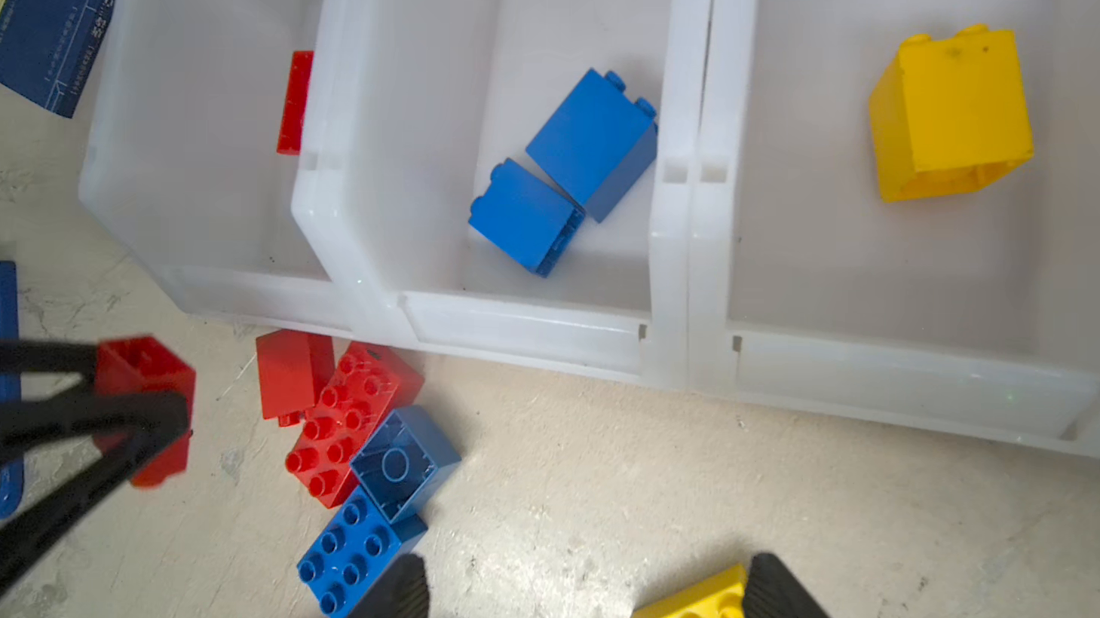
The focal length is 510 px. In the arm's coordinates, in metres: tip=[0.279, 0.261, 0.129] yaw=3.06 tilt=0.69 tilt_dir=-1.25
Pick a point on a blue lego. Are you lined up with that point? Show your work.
Blue lego: pixel (522, 214)
Going straight down, the gripper lands at: (669, 481)
Gap right in the image ≈ -0.054 m
Gap up in the image ≈ 0.101 m
Image right, in the arm's axes = (cos(yaw), sin(yaw)) = (cos(3.06), sin(3.06)) = (-0.997, 0.082)
Image up, in the arm's axes = (-sin(yaw), cos(yaw)) = (-0.082, -0.997)
Move = gap right × image right + gap up × image up = -0.054 × (-0.997, 0.082) + 0.101 × (-0.082, -0.997) = (0.046, -0.105) m
Target = tip + move = (0.279, 0.261) + (0.046, -0.105) = (0.325, 0.156) m
Length of the move = √(0.046² + (-0.105)²) = 0.115 m
Lined up (within 0.02 m)? 0.115 ≥ 0.02, so no
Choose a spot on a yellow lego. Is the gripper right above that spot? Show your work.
Yellow lego: pixel (949, 104)
Going straight down, the gripper lands at: (669, 481)
Gap right in the image ≈ 0.095 m
Gap up in the image ≈ 0.114 m
Image right, in the arm's axes = (cos(yaw), sin(yaw)) = (cos(3.06), sin(3.06)) = (-0.997, 0.082)
Image up, in the arm's axes = (-sin(yaw), cos(yaw)) = (-0.082, -0.997)
Move = gap right × image right + gap up × image up = 0.095 × (-0.997, 0.082) + 0.114 × (-0.082, -0.997) = (-0.104, -0.106) m
Target = tip + move = (0.279, 0.261) + (-0.104, -0.106) = (0.175, 0.155) m
Length of the move = √((-0.104)² + (-0.106)²) = 0.148 m
Lined up (within 0.02 m)? 0.148 ≥ 0.02, so no
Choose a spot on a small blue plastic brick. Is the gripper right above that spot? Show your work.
Small blue plastic brick: pixel (592, 145)
Going straight down, the gripper lands at: (669, 481)
Gap right in the image ≈ -0.020 m
Gap up in the image ≈ 0.118 m
Image right, in the arm's axes = (cos(yaw), sin(yaw)) = (cos(3.06), sin(3.06)) = (-0.997, 0.082)
Image up, in the arm's axes = (-sin(yaw), cos(yaw)) = (-0.082, -0.997)
Move = gap right × image right + gap up × image up = -0.020 × (-0.997, 0.082) + 0.118 × (-0.082, -0.997) = (0.010, -0.119) m
Target = tip + move = (0.279, 0.261) + (0.010, -0.119) = (0.289, 0.142) m
Length of the move = √(0.010² + (-0.119)²) = 0.119 m
Lined up (within 0.02 m)? 0.119 ≥ 0.02, so no
